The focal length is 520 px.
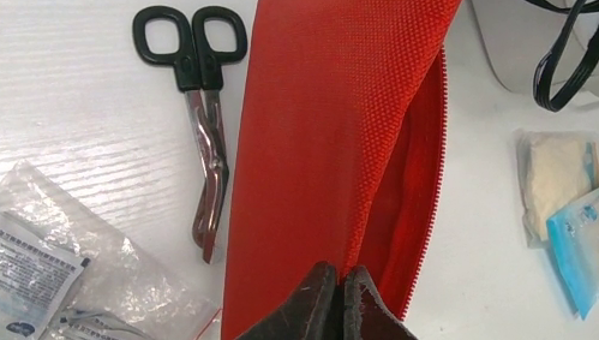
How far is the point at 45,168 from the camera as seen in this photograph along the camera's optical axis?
27.5cm

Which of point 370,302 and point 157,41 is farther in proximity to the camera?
point 157,41

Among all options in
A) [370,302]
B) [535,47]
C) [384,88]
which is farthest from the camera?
[535,47]

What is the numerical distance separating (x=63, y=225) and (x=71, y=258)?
1.7cm

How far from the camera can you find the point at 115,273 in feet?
0.908

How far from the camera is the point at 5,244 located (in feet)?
0.829

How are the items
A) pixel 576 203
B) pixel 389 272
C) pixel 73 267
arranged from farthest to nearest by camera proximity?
pixel 576 203, pixel 73 267, pixel 389 272

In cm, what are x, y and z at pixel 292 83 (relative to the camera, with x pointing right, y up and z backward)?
(-0.2, 2.8, -17.8)

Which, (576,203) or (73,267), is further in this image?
(576,203)

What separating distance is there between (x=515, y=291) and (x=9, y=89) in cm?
35.1

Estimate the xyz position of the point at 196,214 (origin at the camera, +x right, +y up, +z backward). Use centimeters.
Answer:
(-5.7, -2.5, -29.8)

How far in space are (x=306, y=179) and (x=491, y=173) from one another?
0.267 metres

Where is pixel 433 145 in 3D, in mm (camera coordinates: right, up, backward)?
(44, 8, -168)

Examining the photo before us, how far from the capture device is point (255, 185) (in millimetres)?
194

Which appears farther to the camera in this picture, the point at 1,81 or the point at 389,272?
the point at 1,81

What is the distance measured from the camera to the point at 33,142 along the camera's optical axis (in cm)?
27.4

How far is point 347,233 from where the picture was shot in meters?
0.134

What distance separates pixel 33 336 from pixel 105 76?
0.135 meters

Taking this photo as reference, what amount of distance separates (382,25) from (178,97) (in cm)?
18.4

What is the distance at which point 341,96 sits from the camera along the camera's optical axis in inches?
5.91

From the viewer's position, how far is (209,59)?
1.018ft

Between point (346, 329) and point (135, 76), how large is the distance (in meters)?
0.238

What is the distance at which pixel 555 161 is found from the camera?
0.400 meters
